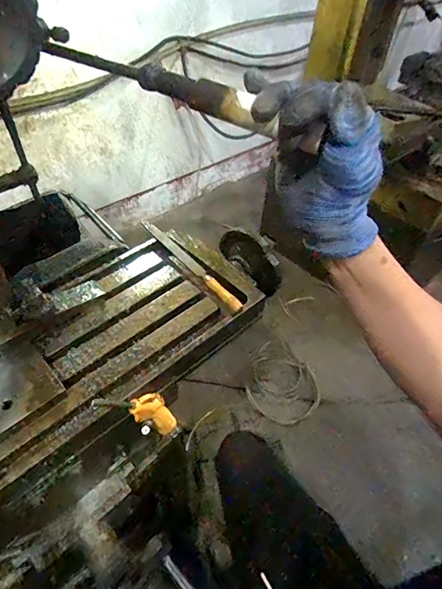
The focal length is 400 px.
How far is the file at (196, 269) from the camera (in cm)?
69.8
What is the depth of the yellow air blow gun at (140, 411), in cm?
55.3
